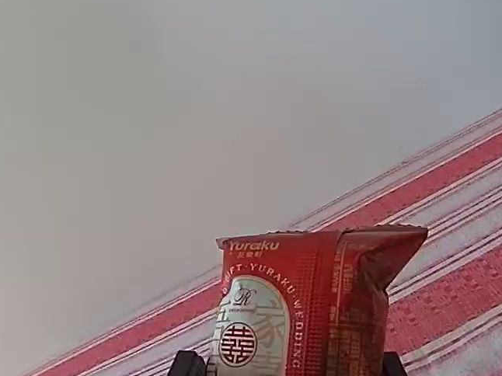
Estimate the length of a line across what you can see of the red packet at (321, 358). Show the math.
Actual size ~ 4.2 cm
Edges: (212, 344), (380, 366)
Size in pixels = sqrt((380 - 212)**2 + (366 - 344)**2) = 169 px
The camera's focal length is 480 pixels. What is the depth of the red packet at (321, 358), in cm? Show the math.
Distance = focal length * actual size / size in pixels = 480 * 4.2 / 169 = 11.9 cm
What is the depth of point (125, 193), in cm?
49.4
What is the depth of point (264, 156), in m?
0.496
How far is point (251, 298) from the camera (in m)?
0.120
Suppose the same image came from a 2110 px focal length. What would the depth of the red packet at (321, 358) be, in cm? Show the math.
Distance = focal length * actual size / size in pixels = 2110 * 4.2 / 169 = 52.4 cm
